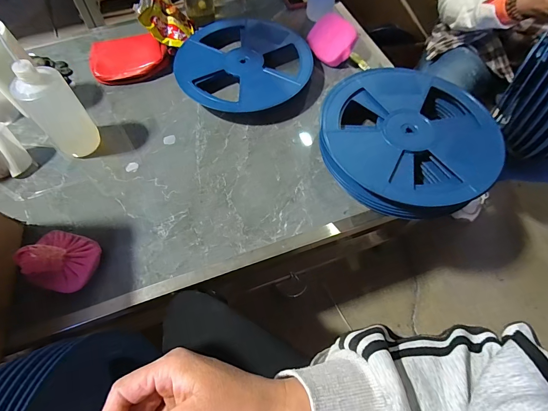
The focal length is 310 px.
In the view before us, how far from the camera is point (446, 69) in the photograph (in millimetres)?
797

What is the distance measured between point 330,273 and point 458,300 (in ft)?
1.30

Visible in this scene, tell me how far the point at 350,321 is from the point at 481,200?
617 millimetres

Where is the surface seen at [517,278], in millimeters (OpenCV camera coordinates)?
(771, 233, 1072)

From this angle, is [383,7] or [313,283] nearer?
[313,283]

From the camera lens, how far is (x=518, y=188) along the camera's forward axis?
120.4 centimetres

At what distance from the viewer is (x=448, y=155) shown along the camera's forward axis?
0.59 metres

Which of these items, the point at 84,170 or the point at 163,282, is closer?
the point at 163,282

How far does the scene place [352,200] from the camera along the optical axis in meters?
0.63

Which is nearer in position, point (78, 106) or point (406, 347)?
point (406, 347)

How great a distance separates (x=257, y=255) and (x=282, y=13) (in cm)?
74.5

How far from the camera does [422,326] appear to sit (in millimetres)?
969

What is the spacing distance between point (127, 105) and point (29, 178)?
271 mm

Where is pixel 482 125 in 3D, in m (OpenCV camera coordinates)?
(0.395, -0.153, 0.633)

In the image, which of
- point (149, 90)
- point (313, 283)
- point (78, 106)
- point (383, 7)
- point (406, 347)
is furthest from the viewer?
point (383, 7)

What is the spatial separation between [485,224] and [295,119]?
817 mm

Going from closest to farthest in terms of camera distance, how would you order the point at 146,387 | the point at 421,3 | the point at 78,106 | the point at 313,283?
the point at 146,387 → the point at 78,106 → the point at 313,283 → the point at 421,3

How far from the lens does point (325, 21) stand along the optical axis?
785mm

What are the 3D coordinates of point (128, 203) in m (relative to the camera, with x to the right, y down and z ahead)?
(-0.299, -0.004, 0.608)

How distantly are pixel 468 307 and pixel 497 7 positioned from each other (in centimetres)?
80.4

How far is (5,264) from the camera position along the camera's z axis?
1.635ft

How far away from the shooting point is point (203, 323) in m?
0.50

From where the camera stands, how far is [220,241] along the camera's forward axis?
22.78 inches
